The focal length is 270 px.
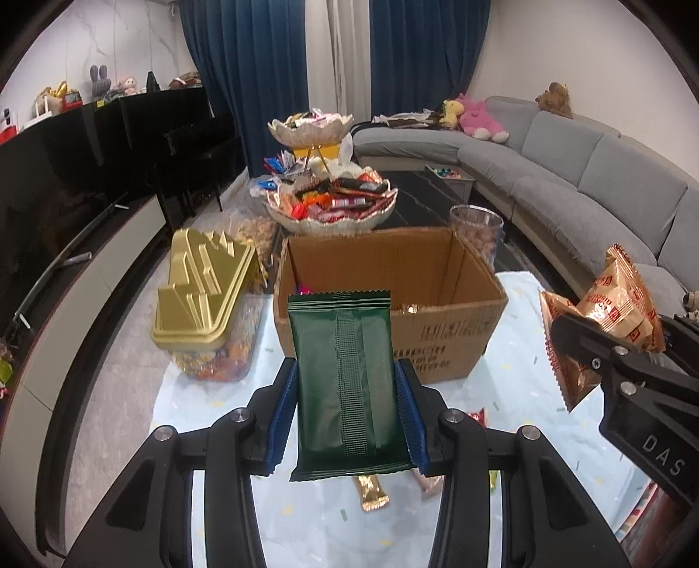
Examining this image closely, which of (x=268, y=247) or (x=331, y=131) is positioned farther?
(x=268, y=247)

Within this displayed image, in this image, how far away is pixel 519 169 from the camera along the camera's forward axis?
1.114m

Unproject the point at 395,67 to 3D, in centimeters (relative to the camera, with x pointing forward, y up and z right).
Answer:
(180.4, 214.9, 45.6)

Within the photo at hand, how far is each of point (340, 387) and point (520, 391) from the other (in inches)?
13.12

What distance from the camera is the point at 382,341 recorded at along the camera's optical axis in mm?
125

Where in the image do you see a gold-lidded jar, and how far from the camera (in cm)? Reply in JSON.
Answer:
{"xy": [205, 302], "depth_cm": 29.3}

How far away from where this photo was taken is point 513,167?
3.752 ft

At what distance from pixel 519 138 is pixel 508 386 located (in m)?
2.201

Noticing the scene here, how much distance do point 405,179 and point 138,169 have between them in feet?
5.105

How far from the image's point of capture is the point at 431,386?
1.095 feet

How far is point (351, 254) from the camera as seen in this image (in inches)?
13.98

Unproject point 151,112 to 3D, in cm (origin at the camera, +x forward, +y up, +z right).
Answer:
(113.0, 126.0, -132.8)

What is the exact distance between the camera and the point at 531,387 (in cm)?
30.8

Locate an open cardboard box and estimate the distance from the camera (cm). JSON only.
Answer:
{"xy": [430, 331], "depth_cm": 24.9}

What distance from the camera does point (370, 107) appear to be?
2.106 m

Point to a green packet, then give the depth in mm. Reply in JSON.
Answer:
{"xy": [343, 380], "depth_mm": 113}

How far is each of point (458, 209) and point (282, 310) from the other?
0.360 m

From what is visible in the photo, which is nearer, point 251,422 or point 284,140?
point 251,422

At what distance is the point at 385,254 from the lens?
358 millimetres

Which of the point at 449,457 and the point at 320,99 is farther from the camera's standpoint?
the point at 320,99
